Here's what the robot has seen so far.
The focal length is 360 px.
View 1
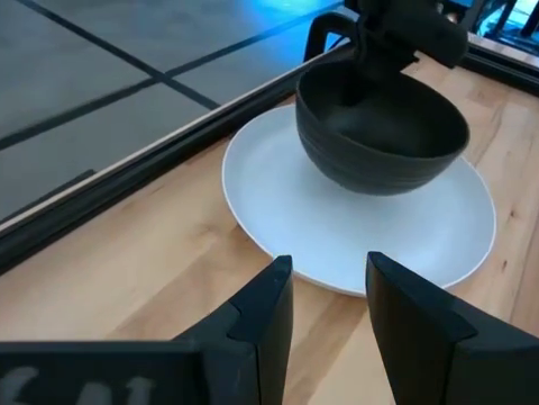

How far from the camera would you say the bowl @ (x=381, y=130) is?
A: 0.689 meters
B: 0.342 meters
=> B
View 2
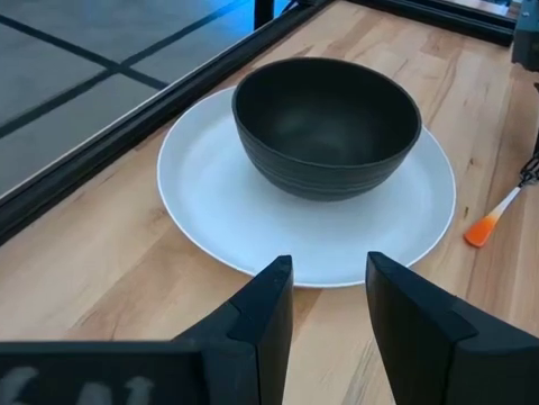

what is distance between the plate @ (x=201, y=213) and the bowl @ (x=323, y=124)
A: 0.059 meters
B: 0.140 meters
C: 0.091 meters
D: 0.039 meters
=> B
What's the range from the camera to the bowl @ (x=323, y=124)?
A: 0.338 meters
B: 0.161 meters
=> A
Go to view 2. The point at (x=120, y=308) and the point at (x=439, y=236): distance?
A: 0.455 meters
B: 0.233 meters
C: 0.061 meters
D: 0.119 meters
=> B
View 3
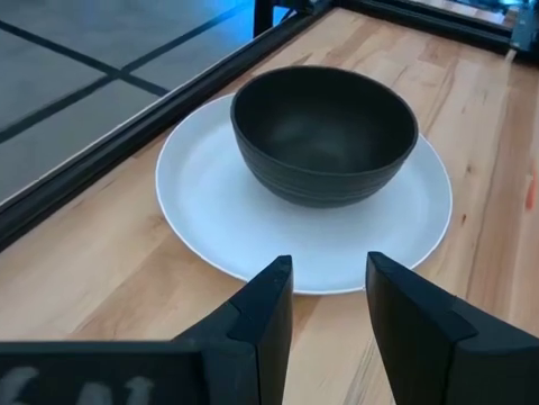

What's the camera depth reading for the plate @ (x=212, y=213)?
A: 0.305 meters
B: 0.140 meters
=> A
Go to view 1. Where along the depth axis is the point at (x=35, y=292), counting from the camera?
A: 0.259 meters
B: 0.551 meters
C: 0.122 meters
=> A
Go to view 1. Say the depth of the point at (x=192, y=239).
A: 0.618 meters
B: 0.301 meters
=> B
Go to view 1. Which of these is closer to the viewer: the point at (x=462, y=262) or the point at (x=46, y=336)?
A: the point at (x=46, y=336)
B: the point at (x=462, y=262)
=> A
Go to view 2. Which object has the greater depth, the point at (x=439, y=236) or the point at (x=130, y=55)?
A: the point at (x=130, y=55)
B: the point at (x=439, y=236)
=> A
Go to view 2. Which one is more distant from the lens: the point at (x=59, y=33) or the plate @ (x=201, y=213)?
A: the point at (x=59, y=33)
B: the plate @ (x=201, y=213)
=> A
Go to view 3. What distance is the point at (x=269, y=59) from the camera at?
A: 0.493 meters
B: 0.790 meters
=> A
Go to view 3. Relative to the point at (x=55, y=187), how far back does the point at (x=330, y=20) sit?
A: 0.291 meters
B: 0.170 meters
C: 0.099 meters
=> A
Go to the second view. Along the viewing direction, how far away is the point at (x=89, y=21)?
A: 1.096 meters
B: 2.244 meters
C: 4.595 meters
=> B
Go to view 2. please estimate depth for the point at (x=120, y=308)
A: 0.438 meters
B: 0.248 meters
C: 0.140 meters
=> B
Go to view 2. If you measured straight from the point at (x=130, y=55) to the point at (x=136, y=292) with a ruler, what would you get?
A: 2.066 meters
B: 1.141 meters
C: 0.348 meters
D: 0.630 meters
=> A
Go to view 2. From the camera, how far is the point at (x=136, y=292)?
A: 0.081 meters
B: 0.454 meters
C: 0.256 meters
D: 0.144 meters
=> C
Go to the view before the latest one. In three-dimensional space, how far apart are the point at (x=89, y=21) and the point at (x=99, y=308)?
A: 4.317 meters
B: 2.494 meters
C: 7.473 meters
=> B
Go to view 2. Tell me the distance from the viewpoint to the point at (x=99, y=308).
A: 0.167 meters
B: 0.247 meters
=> B
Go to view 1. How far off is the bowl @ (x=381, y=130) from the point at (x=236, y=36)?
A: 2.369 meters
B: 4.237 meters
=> A
